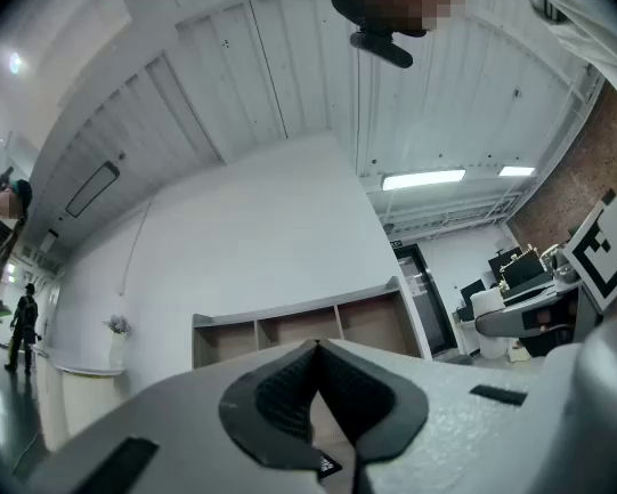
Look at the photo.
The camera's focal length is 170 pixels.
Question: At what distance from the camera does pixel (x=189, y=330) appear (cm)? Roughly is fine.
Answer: 75 cm.

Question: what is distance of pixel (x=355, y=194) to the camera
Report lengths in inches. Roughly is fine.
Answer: Roughly 41 in.

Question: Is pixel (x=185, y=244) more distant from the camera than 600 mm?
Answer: yes

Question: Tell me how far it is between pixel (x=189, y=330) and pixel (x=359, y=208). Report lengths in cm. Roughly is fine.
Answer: Around 116 cm, point to point.

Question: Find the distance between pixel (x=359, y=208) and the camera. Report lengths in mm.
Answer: It's roughly 968 mm from the lens.

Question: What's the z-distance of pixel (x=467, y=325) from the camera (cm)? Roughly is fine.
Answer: Depth: 235 cm.

